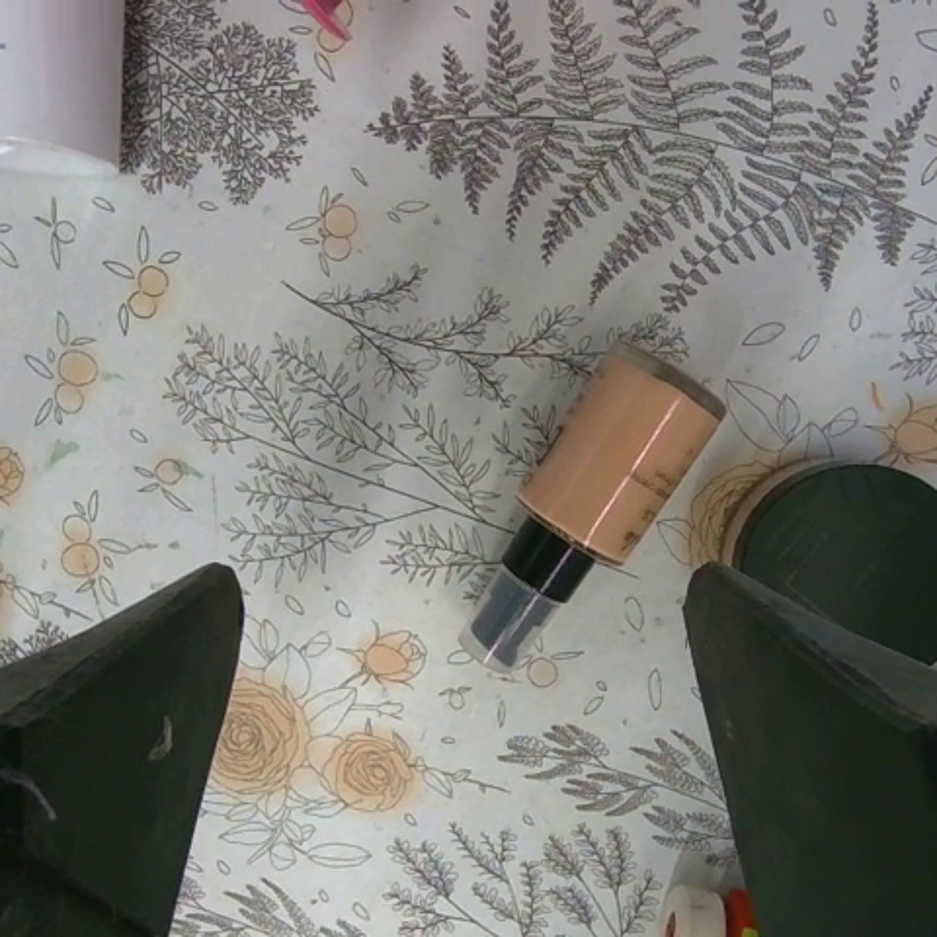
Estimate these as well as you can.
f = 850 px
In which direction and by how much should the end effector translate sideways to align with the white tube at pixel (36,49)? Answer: 10.9 cm to the left to line up with the white tube at pixel (36,49).
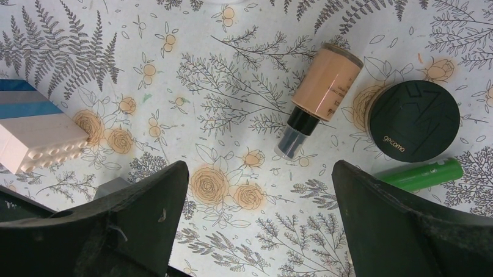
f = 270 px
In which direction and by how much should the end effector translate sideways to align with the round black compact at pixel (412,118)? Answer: 11.3 cm to the right to line up with the round black compact at pixel (412,118).
